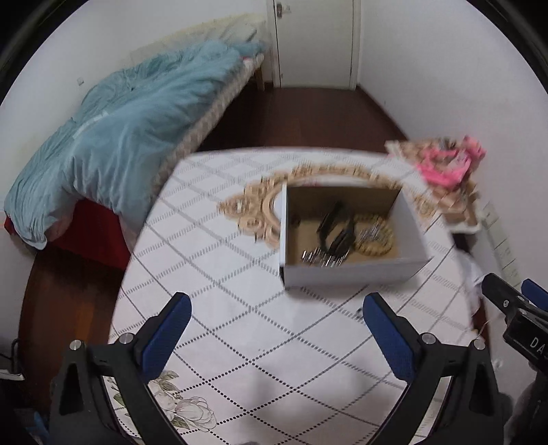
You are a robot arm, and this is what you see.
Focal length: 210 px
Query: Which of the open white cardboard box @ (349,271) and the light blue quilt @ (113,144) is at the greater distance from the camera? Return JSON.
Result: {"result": "light blue quilt"}
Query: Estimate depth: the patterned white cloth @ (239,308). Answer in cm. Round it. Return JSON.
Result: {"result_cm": 26}
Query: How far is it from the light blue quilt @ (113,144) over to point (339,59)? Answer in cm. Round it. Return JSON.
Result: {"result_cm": 234}
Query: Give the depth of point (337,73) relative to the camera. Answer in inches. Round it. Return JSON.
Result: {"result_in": 69}
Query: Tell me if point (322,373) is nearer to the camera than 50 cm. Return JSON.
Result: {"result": true}
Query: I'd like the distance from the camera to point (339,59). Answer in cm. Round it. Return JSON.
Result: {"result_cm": 160}
